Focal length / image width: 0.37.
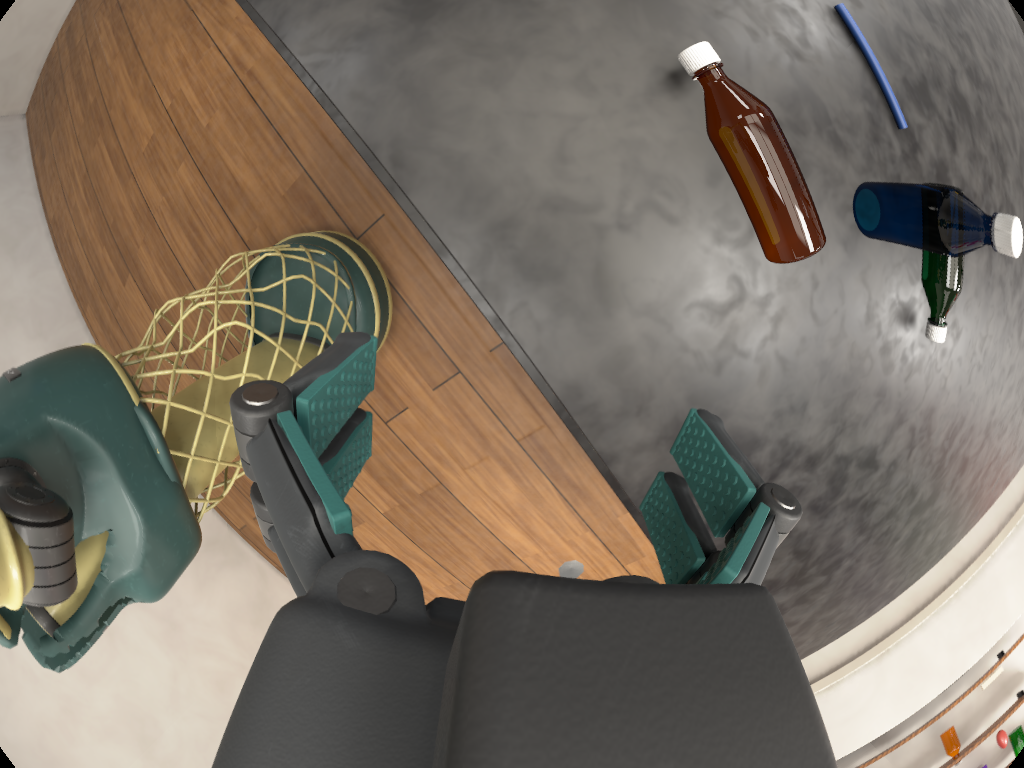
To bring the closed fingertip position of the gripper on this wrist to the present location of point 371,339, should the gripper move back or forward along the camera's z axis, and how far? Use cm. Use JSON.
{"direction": "back", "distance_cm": 1.8}

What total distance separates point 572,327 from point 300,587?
0.24m

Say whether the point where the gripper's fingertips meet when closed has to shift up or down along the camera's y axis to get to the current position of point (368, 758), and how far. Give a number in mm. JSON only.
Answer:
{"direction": "down", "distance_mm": 19}

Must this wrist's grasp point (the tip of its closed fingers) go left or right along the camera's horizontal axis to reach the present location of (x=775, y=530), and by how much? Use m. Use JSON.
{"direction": "right", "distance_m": 0.065}

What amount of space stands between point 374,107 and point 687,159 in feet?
0.75

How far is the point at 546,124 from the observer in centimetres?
21.5

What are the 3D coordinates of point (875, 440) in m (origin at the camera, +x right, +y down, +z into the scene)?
(0.428, 0.067, 0.296)

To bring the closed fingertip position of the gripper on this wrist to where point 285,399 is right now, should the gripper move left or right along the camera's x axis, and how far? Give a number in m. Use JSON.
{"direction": "left", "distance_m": 0.056}

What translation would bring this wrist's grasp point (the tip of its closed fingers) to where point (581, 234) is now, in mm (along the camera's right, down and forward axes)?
(43, -122, 111)

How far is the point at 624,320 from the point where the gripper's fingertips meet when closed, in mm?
169

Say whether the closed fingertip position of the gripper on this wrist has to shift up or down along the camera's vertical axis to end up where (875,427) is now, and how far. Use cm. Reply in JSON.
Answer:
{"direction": "down", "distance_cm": 3.2}

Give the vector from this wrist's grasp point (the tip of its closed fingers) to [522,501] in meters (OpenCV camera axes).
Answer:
(0.043, 0.514, 1.524)

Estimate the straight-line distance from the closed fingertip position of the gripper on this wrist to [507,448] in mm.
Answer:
1429

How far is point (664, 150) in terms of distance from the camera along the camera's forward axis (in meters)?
0.21

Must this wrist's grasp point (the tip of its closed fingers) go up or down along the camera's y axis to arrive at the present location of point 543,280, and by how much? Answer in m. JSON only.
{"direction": "up", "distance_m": 0.092}

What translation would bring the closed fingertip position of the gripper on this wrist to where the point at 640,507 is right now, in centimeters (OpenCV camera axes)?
(4.9, 3.4, 1.2)

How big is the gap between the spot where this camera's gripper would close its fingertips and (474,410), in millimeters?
1354

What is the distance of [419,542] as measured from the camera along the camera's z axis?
1.84m

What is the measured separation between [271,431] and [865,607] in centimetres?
104.1

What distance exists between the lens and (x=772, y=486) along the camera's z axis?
0.09m
